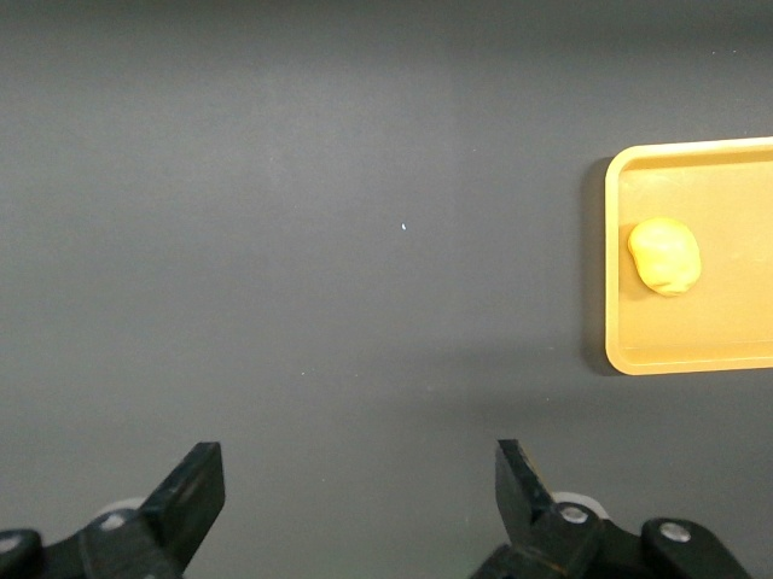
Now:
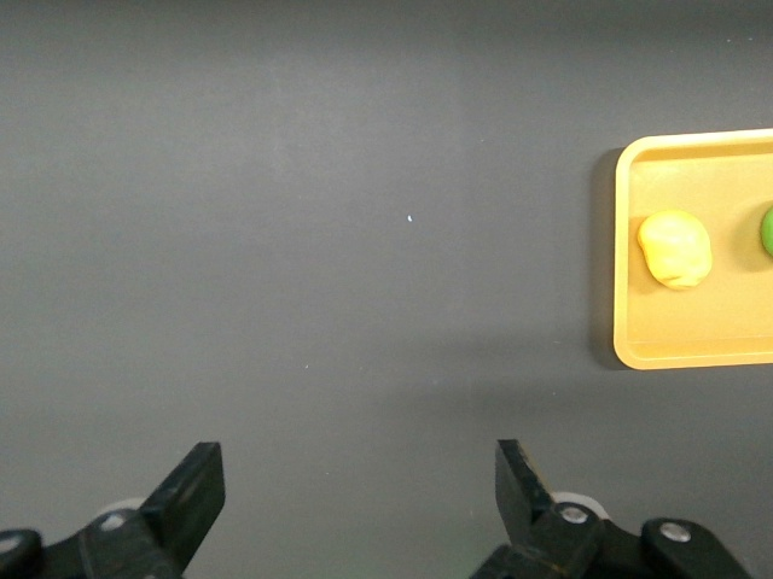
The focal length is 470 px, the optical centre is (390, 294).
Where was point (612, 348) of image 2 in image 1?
[605, 353]
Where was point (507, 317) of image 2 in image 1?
[501, 324]
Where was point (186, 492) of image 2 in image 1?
on the gripper
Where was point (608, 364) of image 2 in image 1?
[601, 370]
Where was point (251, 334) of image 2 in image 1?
[248, 342]
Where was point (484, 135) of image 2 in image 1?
[476, 145]
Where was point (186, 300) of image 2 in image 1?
[183, 308]
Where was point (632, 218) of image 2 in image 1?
[622, 226]
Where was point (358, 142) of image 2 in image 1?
[352, 153]
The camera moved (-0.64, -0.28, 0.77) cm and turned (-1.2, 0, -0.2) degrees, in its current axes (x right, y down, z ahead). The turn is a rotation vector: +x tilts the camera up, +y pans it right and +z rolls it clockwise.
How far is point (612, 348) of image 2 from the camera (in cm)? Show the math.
In image 1: (605, 353)
Lens distortion: small
With the camera's turn undone = (605, 353) rotated by (1.2, 0, 0.2) degrees = (604, 344)
Shift in x = 604 − 612 = -8 px, too small to triangulate
Depth ≈ 57.3 cm
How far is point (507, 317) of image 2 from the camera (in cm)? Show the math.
In image 1: (501, 324)
Lens distortion: small
With the camera's turn undone = (501, 324) rotated by (1.2, 0, 0.2) degrees = (501, 315)
Shift in x = 501 − 507 = -6 px, too small to triangulate
Depth ≈ 57.0 cm
